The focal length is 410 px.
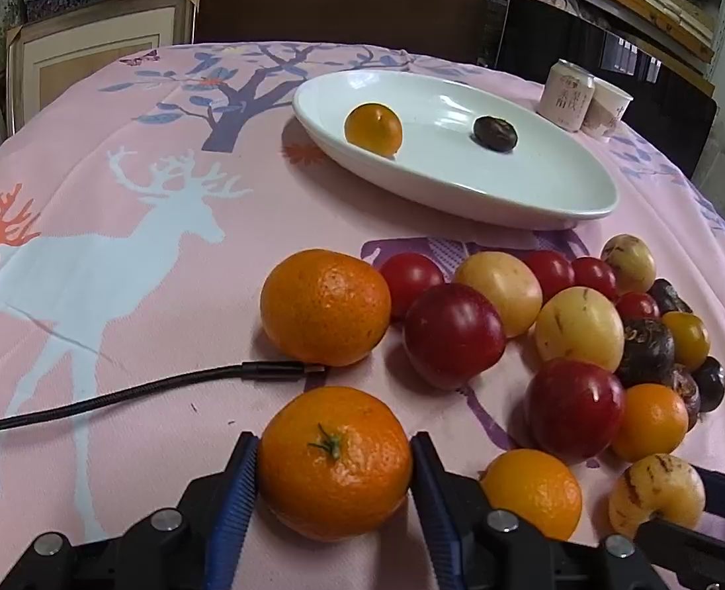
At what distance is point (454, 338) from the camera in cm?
13.8

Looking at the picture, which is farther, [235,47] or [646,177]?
[235,47]

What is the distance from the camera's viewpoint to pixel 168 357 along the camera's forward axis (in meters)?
0.144

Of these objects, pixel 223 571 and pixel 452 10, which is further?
pixel 452 10

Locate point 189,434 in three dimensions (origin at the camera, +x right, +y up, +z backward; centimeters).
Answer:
(-5.9, -4.7, -12.4)

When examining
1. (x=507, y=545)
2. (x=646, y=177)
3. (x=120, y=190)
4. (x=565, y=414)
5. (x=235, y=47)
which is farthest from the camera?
(x=235, y=47)

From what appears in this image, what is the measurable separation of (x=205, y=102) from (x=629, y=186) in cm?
45.0

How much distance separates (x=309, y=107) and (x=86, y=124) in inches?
7.92

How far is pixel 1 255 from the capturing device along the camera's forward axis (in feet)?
0.520

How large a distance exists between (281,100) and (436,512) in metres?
0.361

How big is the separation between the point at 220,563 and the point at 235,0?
4.074 feet

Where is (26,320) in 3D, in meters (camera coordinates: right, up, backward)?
(-0.151, -0.006, -0.137)

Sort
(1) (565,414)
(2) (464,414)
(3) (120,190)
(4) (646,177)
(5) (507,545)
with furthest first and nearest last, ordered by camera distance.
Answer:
(4) (646,177) > (3) (120,190) > (2) (464,414) > (1) (565,414) > (5) (507,545)

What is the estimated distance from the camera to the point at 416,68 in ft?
1.643

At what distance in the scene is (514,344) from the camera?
181 millimetres

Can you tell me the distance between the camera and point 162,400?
131mm

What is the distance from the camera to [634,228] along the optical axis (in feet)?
0.999

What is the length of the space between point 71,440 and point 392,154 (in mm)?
243

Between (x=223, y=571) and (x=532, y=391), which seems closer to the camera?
(x=223, y=571)

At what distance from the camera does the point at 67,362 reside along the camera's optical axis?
13.0cm

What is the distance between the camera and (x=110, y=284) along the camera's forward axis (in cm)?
16.1

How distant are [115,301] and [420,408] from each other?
0.451 feet

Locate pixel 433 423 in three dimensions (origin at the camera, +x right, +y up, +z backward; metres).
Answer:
(0.027, -0.047, -0.146)
